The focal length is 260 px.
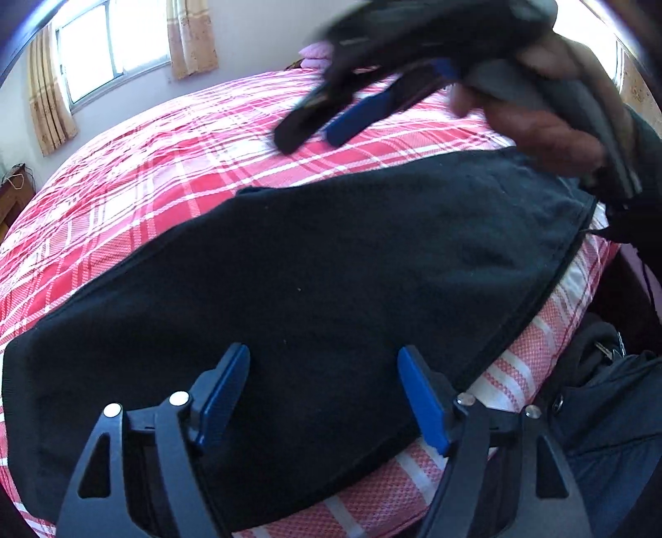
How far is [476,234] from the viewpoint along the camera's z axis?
0.510 feet

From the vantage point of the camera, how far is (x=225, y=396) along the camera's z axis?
0.077 m

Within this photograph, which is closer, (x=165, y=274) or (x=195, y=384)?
(x=195, y=384)

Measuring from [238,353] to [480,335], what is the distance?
0.403 feet

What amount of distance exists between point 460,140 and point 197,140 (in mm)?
373

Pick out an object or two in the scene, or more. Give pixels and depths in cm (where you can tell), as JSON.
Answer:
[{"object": "black pants", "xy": [315, 265], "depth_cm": 13.6}, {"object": "curtained window", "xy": [108, 46]}]

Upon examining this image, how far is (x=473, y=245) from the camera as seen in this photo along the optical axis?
5.89 inches

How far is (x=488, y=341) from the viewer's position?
4.58 inches

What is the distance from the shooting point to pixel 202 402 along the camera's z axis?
0.066m

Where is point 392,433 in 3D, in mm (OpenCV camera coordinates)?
(30, 66, 93)

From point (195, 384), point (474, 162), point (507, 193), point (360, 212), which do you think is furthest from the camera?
point (474, 162)

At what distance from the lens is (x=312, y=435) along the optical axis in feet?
0.299

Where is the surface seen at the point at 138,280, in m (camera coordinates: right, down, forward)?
(-0.110, -0.001, 0.121)

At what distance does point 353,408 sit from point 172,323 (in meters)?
0.097

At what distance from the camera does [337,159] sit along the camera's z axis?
0.224 metres

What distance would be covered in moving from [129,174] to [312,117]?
31.5 centimetres

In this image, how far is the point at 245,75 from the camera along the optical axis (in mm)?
1541
